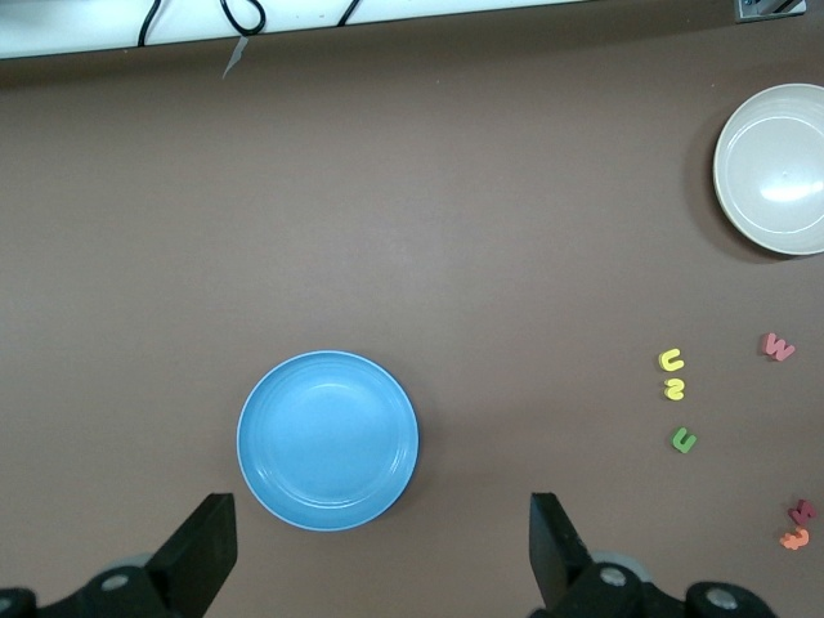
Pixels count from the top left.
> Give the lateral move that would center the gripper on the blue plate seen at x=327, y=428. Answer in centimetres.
Roughly 9.0 cm to the left for the blue plate seen at x=327, y=428.
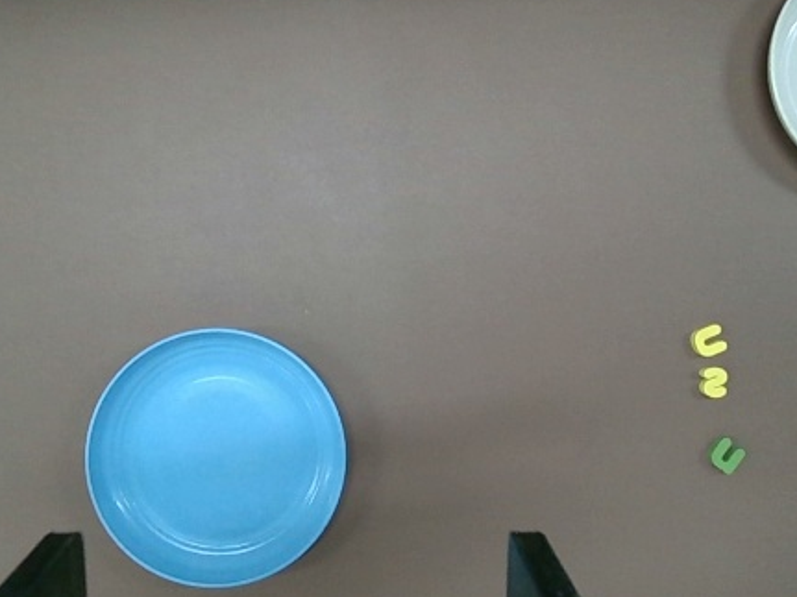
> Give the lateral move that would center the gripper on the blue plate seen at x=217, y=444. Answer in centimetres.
Roughly 9.0 cm to the left for the blue plate seen at x=217, y=444.
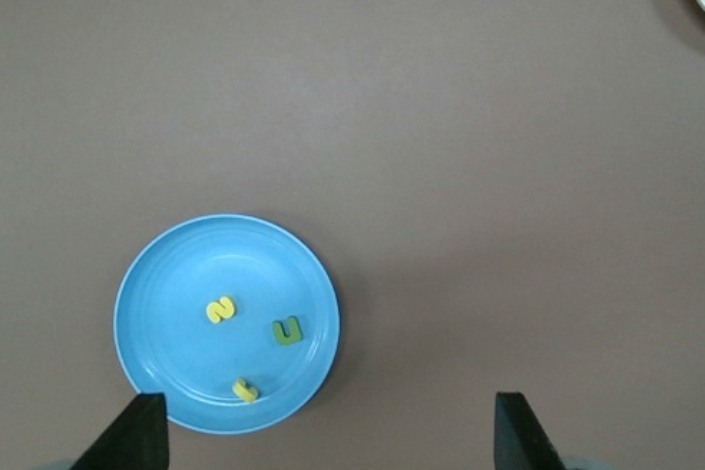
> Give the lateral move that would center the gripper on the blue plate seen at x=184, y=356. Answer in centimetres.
Roughly 15.9 cm to the left for the blue plate seen at x=184, y=356.
